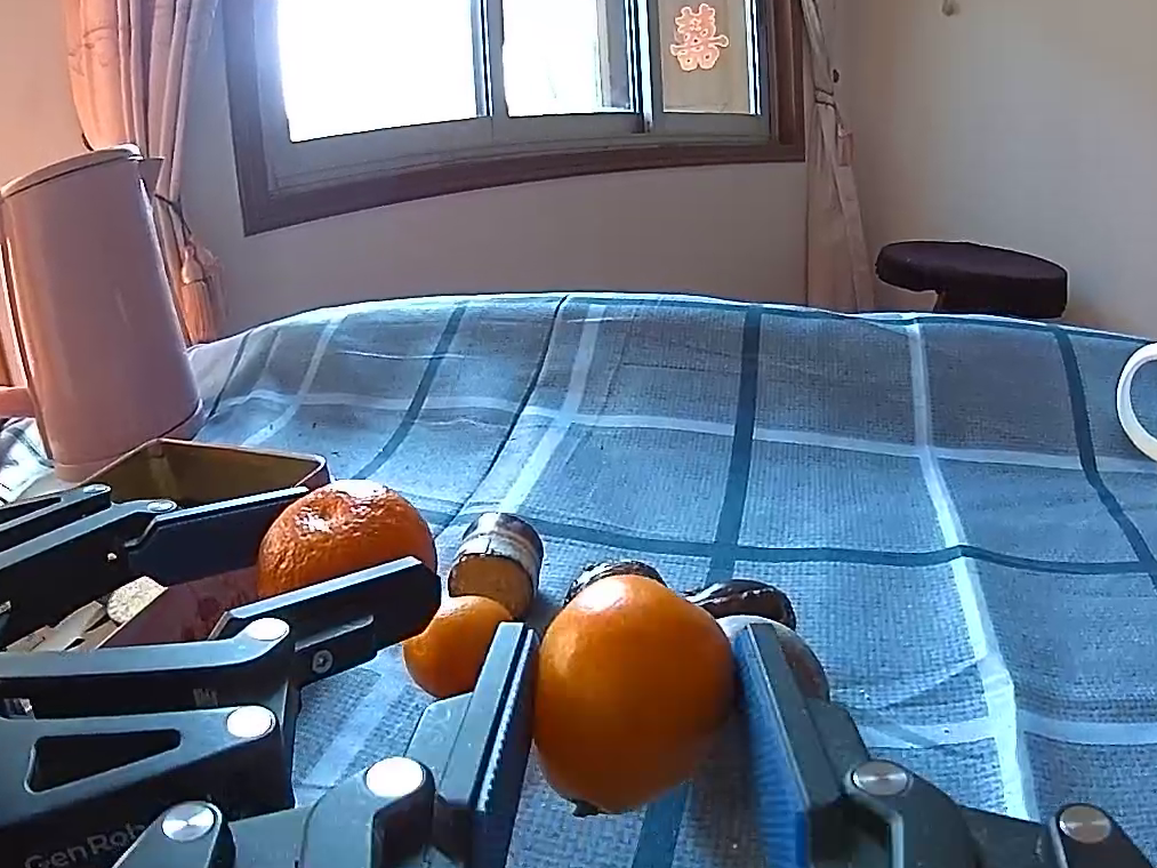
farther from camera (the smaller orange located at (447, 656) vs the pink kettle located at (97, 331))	the pink kettle
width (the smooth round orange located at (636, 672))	3.1 cm
